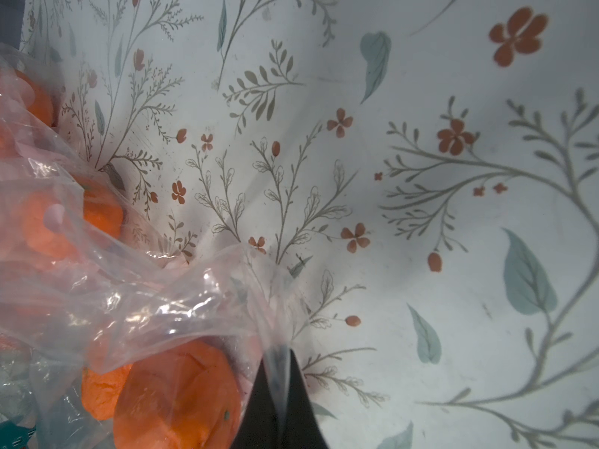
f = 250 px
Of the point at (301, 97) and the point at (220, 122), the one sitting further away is the point at (220, 122).
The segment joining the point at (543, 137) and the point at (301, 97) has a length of 10 cm.
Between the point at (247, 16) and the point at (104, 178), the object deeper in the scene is the point at (104, 178).
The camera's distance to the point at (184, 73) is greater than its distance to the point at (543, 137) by 7 cm.
